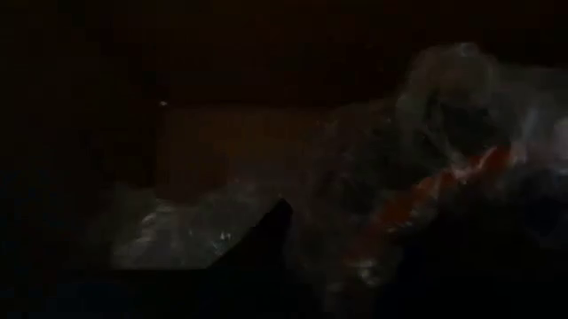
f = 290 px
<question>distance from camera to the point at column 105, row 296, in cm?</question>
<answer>3.3 cm.</answer>
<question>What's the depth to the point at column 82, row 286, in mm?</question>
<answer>34 mm.</answer>
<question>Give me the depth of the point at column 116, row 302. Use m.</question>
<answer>0.033 m.</answer>
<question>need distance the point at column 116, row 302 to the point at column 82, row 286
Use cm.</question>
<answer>0.5 cm.</answer>
